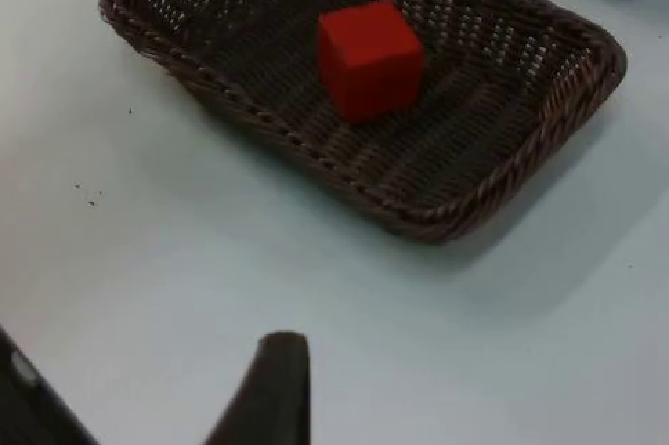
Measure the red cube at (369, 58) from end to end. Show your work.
Actual span ≈ 6.7 cm
Edges: (356, 7), (384, 112)
Apparent span = √((384 - 356)² + (112 - 7)²) = 109 px
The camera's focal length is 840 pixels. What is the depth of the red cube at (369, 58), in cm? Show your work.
Depth = focal length · actual span / apparent span = 840 · 6.7 / 109 = 51.6 cm
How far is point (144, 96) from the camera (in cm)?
56.6
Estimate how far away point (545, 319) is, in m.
0.443
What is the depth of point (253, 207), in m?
0.499
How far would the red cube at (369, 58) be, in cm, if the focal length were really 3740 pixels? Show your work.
Depth = focal length · actual span / apparent span = 3740 · 6.7 / 109 = 229.9 cm
